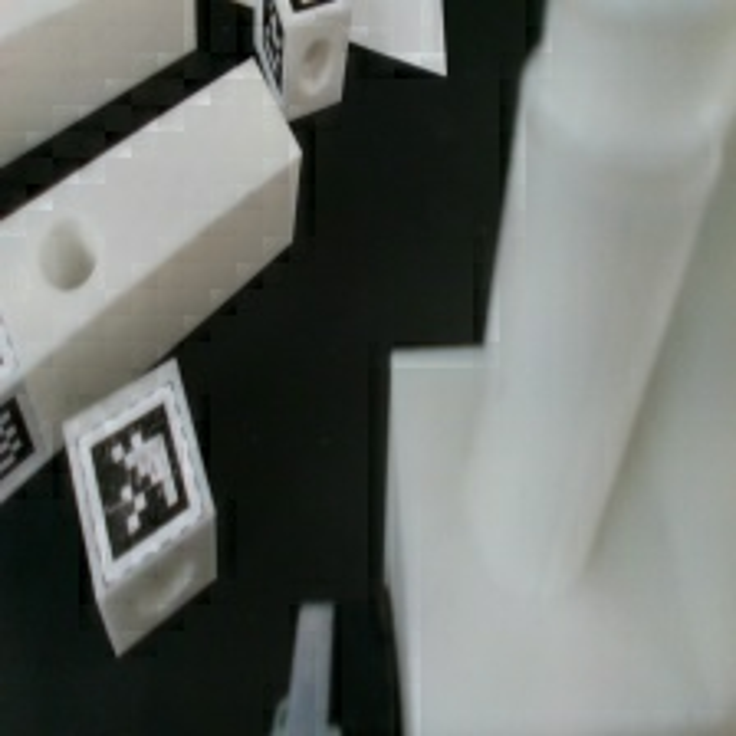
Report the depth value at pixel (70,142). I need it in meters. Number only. 0.201
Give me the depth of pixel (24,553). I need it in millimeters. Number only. 154
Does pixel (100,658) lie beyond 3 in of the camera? yes
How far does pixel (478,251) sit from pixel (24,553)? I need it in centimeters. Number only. 18.0
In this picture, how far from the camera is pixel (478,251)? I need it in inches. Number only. 9.2
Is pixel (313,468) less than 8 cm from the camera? no
